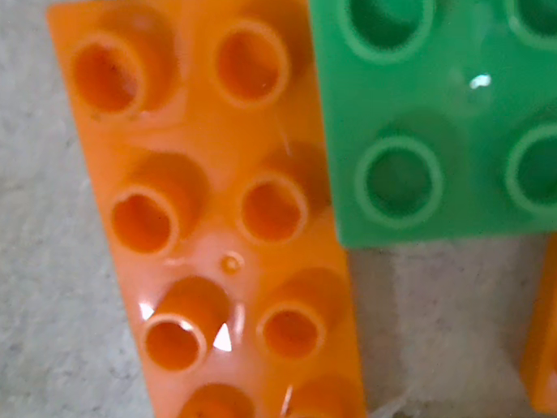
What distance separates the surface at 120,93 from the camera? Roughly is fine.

About 0.07m.

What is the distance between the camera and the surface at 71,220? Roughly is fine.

About 0.09m.

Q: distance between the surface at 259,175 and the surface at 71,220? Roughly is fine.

About 0.04m.

